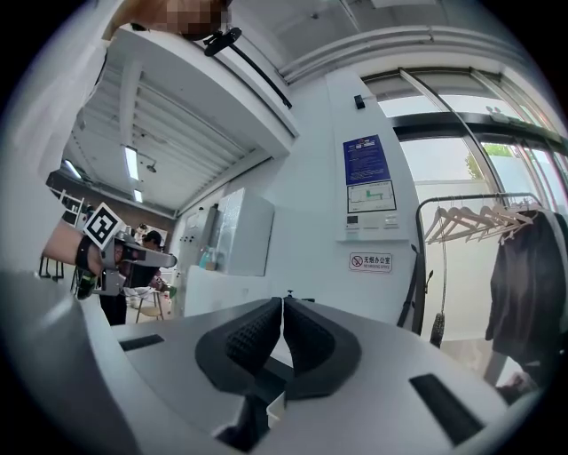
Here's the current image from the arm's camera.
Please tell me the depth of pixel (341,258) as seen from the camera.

82.3 cm

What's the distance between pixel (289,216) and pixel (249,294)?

72.0 cm

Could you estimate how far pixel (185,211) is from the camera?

423.5 cm

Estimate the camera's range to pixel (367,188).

80.0 cm

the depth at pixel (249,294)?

89.8 cm

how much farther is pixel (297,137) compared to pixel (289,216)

33.2 cm

